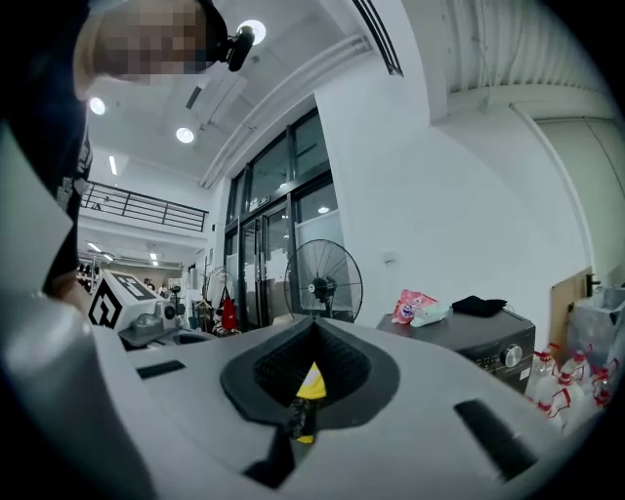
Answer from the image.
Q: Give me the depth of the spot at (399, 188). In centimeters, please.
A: Maybe 116.7 cm.
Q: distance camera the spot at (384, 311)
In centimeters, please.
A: 110.9 cm, roughly.
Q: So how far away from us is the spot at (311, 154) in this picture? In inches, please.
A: That's 91.7 in.
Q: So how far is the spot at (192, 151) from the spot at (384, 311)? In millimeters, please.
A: Best guess: 5137 mm.
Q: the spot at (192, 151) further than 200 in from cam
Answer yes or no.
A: no
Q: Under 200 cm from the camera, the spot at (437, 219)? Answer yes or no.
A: yes
